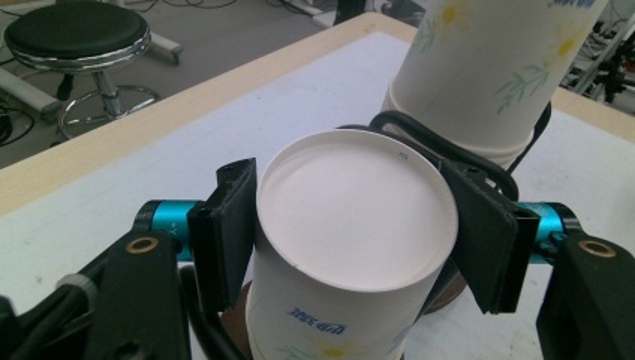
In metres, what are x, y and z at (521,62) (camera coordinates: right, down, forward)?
(0.072, -0.042, 0.114)

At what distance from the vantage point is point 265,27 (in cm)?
190.3

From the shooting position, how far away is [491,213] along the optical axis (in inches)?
3.05

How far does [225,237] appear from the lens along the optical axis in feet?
0.244

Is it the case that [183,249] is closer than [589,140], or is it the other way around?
[183,249]

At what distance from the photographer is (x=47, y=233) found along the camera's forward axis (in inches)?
8.65

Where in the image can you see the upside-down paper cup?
[348,225]

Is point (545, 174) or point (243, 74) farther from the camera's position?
point (243, 74)

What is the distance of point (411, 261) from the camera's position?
0.082 meters

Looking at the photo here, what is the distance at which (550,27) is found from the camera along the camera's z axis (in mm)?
107

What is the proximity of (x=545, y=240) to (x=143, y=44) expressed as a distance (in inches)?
40.07

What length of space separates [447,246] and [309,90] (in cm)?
31.3

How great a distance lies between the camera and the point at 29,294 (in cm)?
19.3

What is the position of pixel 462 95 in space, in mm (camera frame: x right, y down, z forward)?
(56, -33, 127)

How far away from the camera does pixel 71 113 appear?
3.719ft

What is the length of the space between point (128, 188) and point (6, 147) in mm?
1209

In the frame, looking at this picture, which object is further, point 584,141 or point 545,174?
point 584,141

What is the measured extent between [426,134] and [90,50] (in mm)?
921
